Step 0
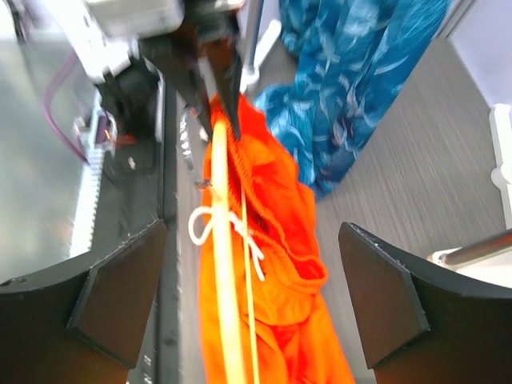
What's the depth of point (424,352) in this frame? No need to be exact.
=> Looks like 7 centimeters.
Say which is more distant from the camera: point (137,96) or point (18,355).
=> Point (137,96), it's more distant.
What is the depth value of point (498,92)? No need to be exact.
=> The camera is 71 centimeters from point (498,92).
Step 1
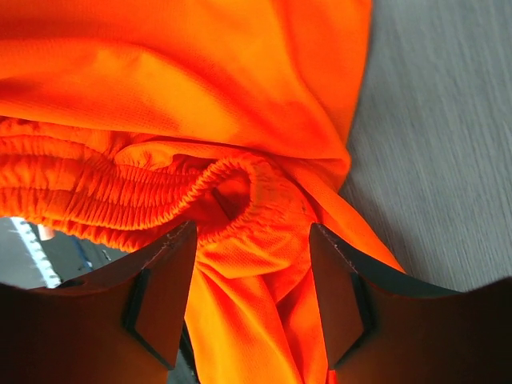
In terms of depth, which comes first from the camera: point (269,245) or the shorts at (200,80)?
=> The shorts at (200,80) is nearer the lens.
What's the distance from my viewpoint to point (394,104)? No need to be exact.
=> Maybe 21 centimeters.
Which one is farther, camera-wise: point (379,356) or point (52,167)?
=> point (52,167)
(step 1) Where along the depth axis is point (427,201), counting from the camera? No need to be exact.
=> It's roughly 22 centimeters from the lens.
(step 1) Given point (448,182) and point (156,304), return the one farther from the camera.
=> Point (448,182) is further.
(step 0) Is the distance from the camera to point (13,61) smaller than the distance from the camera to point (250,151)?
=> No
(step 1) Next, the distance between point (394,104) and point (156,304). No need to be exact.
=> Approximately 19 centimeters.
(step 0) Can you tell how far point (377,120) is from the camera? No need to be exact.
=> Depth: 37 centimeters.
